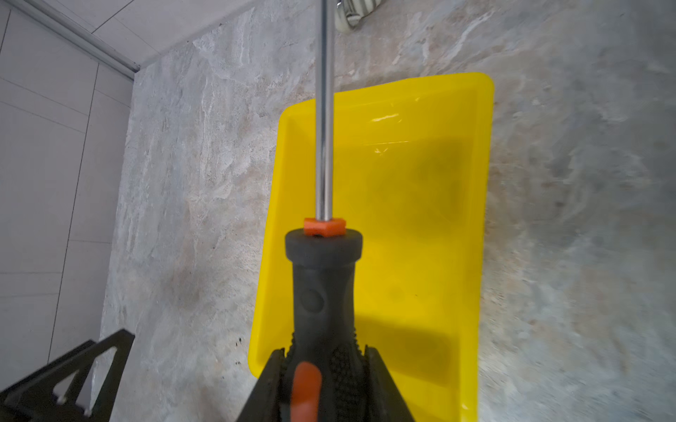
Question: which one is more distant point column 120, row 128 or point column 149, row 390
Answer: Point column 120, row 128 is more distant.

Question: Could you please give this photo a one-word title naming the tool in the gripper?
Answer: Screwdriver

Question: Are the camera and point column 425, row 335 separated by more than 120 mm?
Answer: Yes.

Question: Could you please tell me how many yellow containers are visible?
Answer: There is one yellow container.

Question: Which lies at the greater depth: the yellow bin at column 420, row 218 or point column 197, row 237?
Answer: Point column 197, row 237 is deeper.

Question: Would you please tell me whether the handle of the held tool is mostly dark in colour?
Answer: Yes, it's mostly dark.

